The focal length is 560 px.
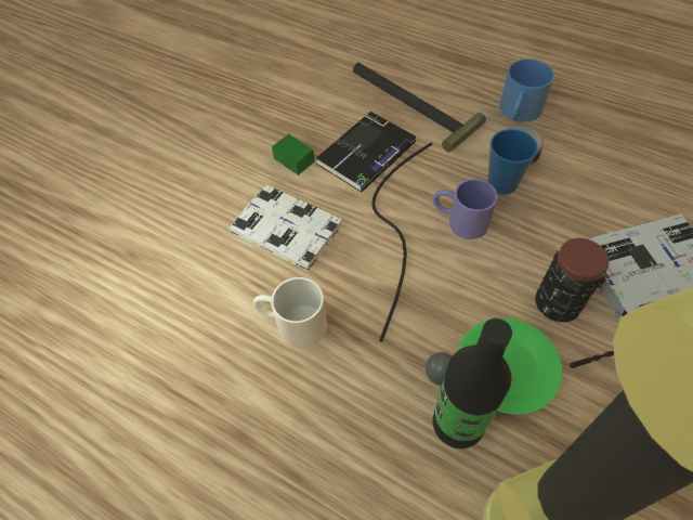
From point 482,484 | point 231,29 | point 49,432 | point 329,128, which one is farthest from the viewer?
point 231,29

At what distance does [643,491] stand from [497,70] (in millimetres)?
1043

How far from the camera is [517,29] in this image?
1.337m

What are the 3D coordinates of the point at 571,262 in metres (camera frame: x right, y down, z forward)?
(0.323, 0.004, 0.806)

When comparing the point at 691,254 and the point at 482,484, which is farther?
the point at 691,254

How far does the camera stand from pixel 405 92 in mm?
1190

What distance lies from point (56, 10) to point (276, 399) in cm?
122.4

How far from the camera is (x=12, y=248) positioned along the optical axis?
3.375ft

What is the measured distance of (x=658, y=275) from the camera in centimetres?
91.3

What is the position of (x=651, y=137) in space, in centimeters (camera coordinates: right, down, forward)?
(61.4, -24.8, 112.9)

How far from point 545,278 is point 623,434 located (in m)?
0.510

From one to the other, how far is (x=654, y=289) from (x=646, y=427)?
0.654 m

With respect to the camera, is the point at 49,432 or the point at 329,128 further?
the point at 329,128

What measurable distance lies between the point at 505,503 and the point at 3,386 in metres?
0.763

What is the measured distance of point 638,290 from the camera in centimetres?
89.8

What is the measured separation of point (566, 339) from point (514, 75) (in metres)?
0.580

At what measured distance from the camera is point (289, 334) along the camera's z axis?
2.829 ft

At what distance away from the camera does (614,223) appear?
3.325ft

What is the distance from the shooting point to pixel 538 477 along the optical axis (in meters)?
0.607

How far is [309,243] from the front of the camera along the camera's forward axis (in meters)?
0.991

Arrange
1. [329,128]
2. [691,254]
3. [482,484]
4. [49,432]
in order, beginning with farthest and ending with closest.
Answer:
1. [329,128]
2. [691,254]
3. [49,432]
4. [482,484]

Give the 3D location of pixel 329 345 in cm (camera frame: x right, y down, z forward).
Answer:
(-2.7, 13.7, 90.0)

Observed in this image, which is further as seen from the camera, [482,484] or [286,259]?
[286,259]
